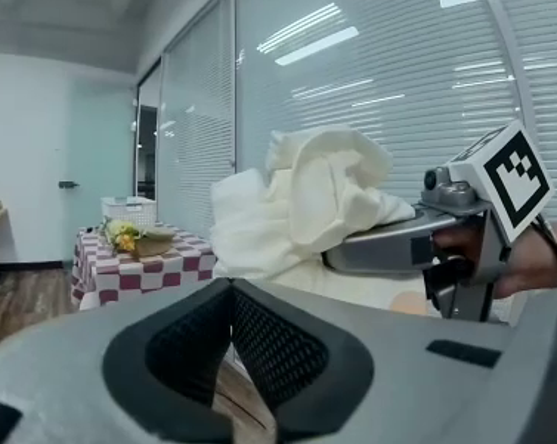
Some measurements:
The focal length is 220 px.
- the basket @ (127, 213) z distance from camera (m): 0.94
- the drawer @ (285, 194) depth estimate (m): no drawer in this image
